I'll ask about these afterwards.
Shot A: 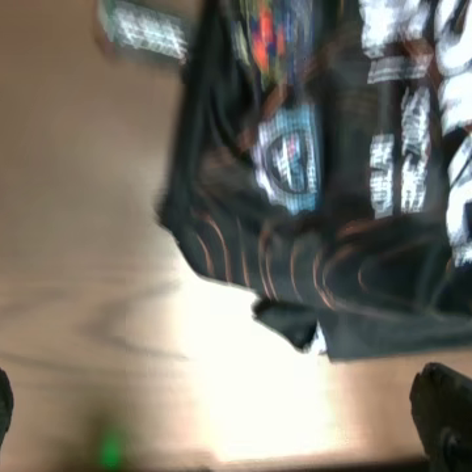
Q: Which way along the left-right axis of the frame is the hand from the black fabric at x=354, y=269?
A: left
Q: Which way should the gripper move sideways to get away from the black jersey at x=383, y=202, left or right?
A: left
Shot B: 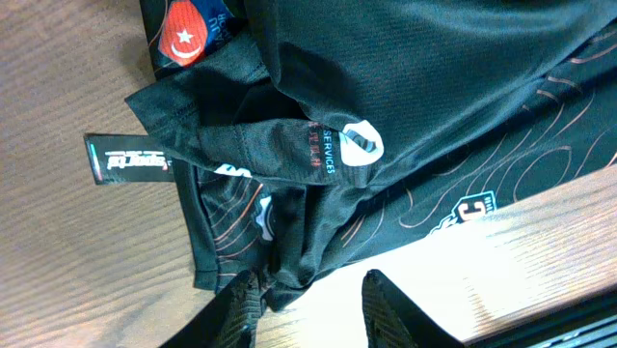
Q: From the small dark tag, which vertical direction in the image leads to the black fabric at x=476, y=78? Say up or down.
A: up
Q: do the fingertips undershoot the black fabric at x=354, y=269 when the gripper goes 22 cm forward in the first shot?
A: no
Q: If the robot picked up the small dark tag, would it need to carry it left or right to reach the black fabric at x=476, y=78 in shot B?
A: right
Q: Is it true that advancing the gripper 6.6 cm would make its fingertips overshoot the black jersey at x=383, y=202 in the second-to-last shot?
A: no
